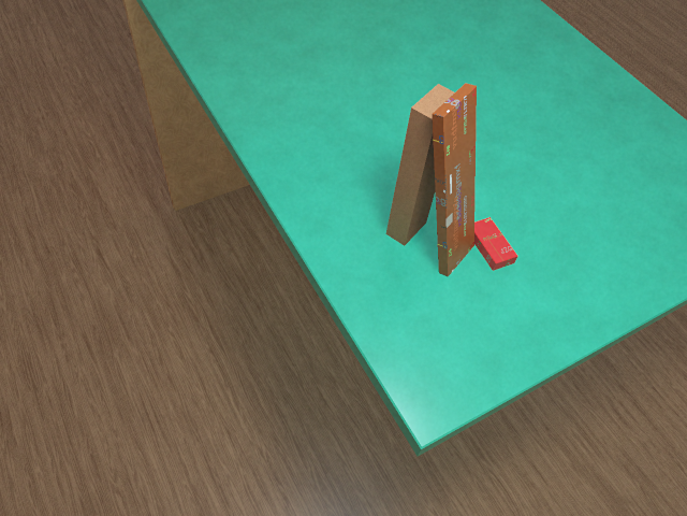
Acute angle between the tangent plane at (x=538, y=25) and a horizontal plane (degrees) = 0 degrees
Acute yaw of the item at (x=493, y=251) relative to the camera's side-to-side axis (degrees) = 66 degrees
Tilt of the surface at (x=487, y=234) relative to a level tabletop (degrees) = 0 degrees
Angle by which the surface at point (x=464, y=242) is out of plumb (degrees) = 15 degrees
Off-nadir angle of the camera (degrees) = 36 degrees
